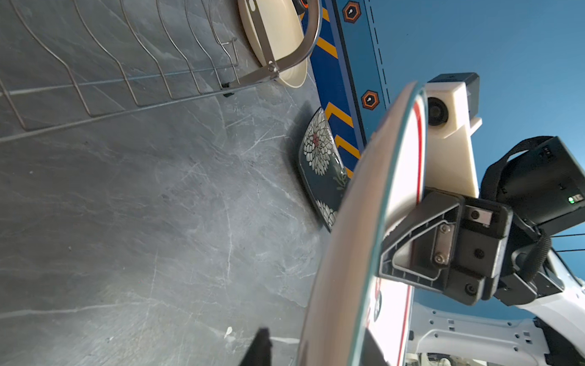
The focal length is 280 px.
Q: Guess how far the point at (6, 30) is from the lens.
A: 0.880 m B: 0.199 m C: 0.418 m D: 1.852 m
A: B
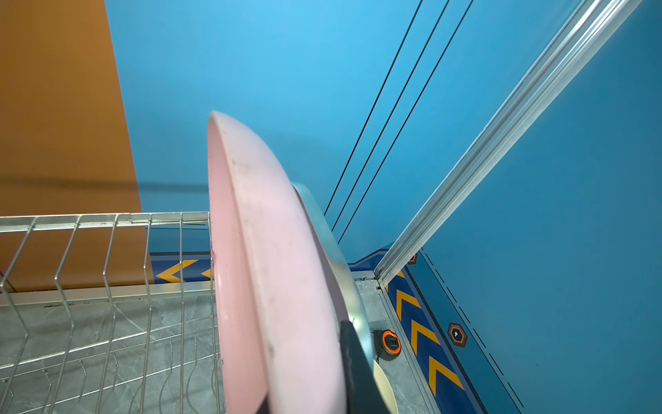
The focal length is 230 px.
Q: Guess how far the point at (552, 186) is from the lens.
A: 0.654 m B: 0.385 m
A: B
